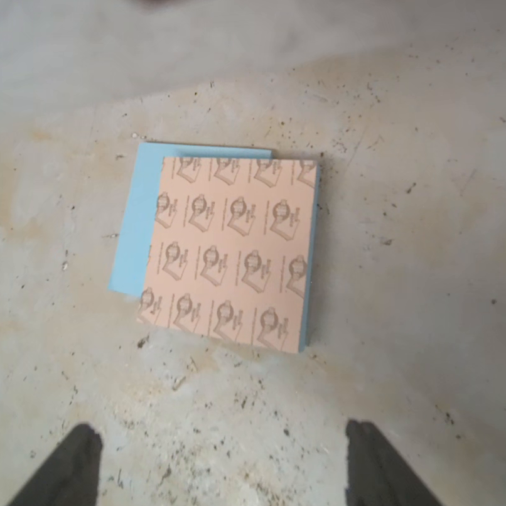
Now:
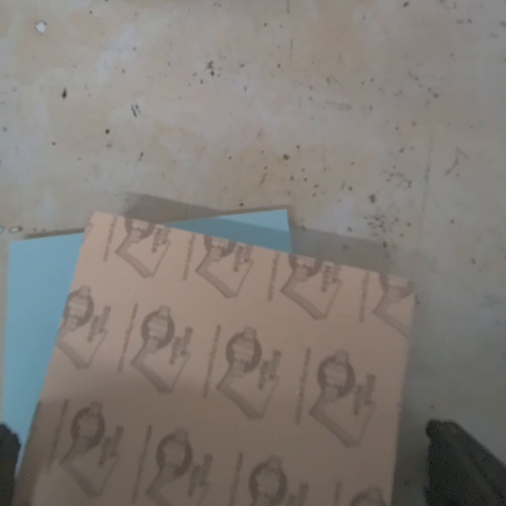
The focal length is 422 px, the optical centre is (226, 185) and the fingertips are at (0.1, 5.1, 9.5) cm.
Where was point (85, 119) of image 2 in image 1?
[185, 86]
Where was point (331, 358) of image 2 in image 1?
[279, 203]
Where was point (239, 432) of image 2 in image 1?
[239, 242]
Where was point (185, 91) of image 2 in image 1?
[239, 77]
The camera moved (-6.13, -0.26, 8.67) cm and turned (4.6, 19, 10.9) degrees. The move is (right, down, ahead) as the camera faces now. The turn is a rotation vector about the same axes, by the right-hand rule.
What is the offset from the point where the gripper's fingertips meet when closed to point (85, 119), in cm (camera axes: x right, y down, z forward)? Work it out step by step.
Match in image 1: (185, 86)
Lens distortion: small
With the camera's turn undone = (185, 86) rotated by (-4.6, -19, -10.9) degrees = (19, 138)
Shift in x = 19 − 85 = -66 px
Pixels from centre = 19 − 226 = -207 px
Depth = (focal length × move right − pixels from centre × move ahead) / shift = (422 × (-6.13) − (-207) × 8.67) / (-66) = (-2586.86 − (-1794.69)) / (-66) = -792.17 / (-66) = 12.0 cm
Right of the camera = (x − centre x) × depth / focal length = (85 − 226) × 12.0 / 422 = -4.0 cm
Down from the camera = (y − centre y) × depth / focal length = (119 − 185) × 12.0 / 422 = -1.9 cm
From the fingertips = (right, down, depth) − fingertips = (-4.0, -1.9, 12.0) − (0.1, 5.1, 9.5) = (-4.1, -7.0, 2.5) cm
Between the fingers? no
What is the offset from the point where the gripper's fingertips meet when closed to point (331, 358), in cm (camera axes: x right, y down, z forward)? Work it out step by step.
Match in image 1: (279, 203)
Lens distortion: small
With the camera's turn undone = (279, 203) rotated by (-4.6, -19, -10.9) degrees = (144, 241)
Shift in x = 144 − 331 = -187 px
Pixels from centre = 144 − 226 = -82 px
Depth = (focal length × move right − pixels from centre × move ahead) / shift = (422 × (-6.13) − (-82) × 8.67) / (-187) = (-2586.86 − (-710.94)) / (-187) = -1875.92 / (-187) = 10.0 cm
Right of the camera ≈ 2.5 cm
Down from the camera ≈ 3.8 cm
From the fingertips = (right, down, depth) − fingertips = (2.5, 3.8, 10.0) − (0.1, 5.1, 9.5) = (2.4, -1.3, 0.5) cm
Between the fingers? maybe
